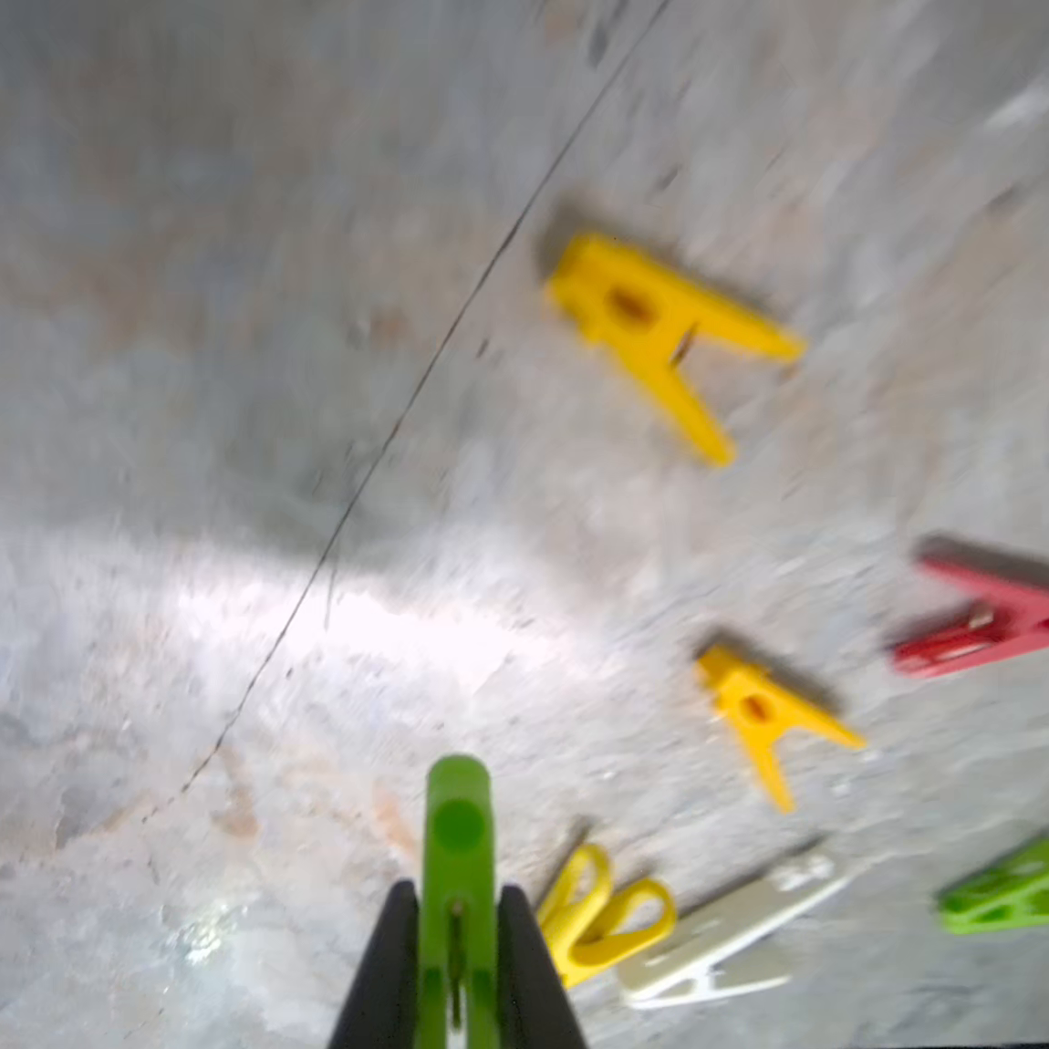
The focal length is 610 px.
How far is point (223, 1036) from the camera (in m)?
0.195
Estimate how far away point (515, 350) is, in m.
0.136
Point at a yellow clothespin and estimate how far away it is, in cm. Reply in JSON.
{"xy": [637, 309], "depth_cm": 12.8}
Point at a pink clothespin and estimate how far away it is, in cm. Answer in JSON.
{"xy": [1020, 617], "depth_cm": 17.1}
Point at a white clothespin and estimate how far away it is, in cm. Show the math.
Location: (716, 960)
Edge pixels: (718, 900), (767, 988)
Size in pixels = sqrt((767 - 718)**2 + (988 - 900)**2) = 101 px
True size ~ 3.4 cm
Depth = focal length * true size / size in pixels = 610 * 3.4 / 101 = 20.5 cm
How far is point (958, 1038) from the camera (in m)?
0.258
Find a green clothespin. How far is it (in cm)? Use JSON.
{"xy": [1008, 898], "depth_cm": 21.5}
